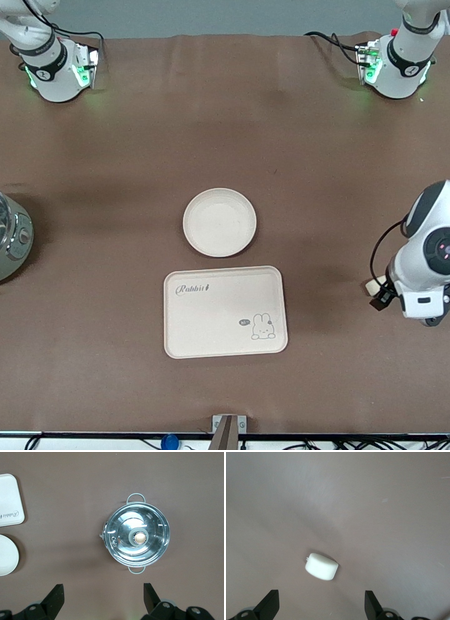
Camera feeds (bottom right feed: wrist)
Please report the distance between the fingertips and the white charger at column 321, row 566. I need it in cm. 11.2 centimetres
